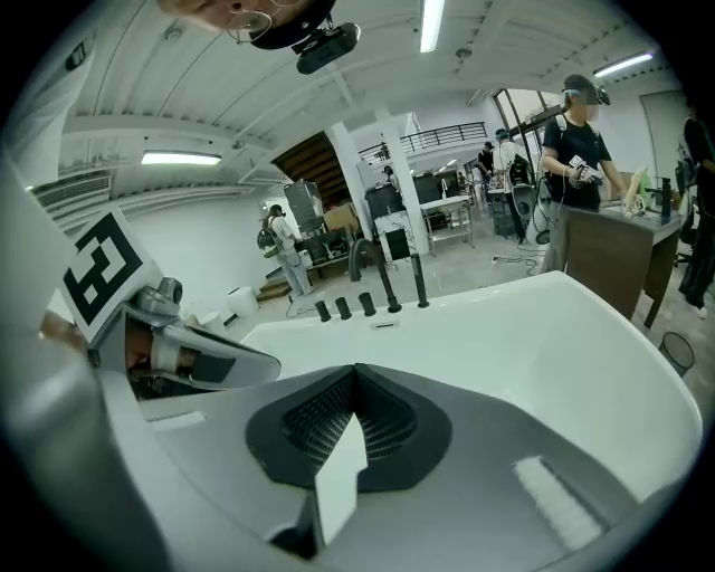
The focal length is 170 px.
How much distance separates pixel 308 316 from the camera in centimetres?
212.2

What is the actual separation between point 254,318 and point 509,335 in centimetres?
320.5

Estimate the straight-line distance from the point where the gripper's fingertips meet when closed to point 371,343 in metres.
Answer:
0.567

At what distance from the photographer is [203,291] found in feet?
8.210

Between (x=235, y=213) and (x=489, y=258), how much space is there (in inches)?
197.95

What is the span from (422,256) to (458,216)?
3.164ft

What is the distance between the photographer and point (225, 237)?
120.99 inches

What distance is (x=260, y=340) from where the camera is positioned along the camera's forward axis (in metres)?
0.832

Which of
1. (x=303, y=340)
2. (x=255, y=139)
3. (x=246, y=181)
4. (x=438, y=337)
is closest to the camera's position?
(x=438, y=337)

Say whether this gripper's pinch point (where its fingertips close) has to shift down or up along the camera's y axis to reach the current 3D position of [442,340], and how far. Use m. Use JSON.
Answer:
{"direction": "down", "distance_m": 0.159}

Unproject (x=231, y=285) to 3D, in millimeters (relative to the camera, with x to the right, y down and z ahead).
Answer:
(-2646, 94, 3094)

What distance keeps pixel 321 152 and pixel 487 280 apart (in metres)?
3.812

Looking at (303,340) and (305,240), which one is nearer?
(303,340)

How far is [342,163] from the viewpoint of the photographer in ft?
8.847

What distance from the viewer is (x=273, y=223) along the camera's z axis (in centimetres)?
225.0

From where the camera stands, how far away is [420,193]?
2661mm

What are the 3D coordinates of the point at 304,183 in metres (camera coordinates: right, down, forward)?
(-1.007, -1.883, 2.914)

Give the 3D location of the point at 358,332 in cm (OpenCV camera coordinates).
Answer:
(0.6, 20.1, 63.9)

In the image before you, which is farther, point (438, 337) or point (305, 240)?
point (305, 240)

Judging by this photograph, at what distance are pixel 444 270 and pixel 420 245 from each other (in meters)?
0.827

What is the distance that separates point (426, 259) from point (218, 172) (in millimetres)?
4260

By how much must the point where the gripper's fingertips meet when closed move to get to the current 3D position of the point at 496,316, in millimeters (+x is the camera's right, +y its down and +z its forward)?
(474, 66, 353)

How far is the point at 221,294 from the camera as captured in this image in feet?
9.303

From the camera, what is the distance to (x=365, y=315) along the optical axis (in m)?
0.635

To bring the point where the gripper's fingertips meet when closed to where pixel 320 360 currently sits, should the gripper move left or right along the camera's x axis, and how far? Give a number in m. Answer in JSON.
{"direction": "left", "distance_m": 0.165}

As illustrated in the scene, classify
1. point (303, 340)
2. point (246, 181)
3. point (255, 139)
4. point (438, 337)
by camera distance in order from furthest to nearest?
point (246, 181) → point (255, 139) → point (303, 340) → point (438, 337)
